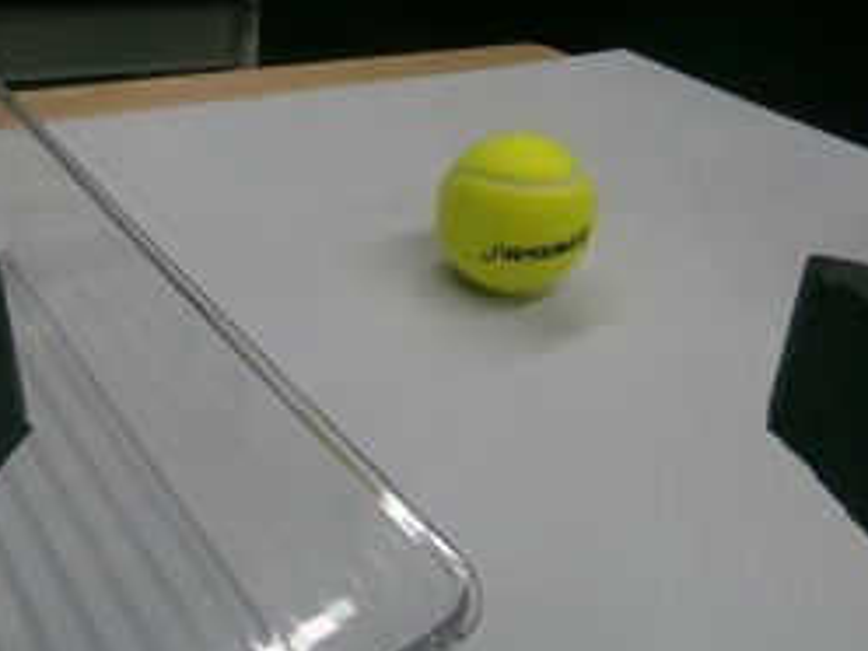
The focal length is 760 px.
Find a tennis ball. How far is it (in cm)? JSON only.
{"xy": [516, 197], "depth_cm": 29.0}
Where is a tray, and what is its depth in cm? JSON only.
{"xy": [194, 586], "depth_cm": 19.0}
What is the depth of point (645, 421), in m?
0.270
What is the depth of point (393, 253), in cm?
34.5
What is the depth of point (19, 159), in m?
0.244
